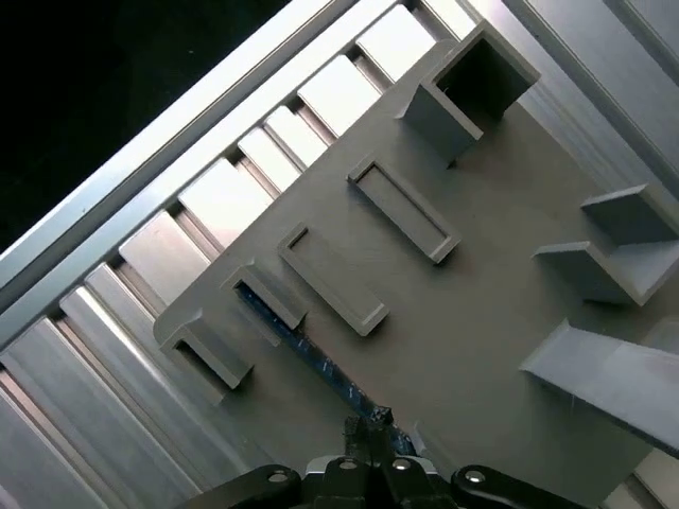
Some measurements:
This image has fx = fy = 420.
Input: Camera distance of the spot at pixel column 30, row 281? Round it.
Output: 21 centimetres.
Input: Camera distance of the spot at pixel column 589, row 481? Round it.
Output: 21 centimetres.
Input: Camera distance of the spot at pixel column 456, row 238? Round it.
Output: 19 centimetres.
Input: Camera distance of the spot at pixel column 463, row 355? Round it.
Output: 20 centimetres.
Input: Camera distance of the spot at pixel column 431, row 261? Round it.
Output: 20 centimetres.
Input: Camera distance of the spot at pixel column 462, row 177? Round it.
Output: 20 centimetres.
